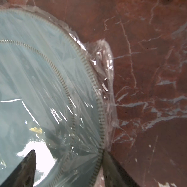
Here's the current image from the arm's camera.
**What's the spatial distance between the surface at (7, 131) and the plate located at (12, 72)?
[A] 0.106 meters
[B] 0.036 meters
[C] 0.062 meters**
C

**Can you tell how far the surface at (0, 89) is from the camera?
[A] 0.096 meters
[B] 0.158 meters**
A

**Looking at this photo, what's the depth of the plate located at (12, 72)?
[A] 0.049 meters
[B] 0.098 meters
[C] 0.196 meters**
B

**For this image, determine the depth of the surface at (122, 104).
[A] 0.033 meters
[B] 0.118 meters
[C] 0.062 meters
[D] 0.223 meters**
B

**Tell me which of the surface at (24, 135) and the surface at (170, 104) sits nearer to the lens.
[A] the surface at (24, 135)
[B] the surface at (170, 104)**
A

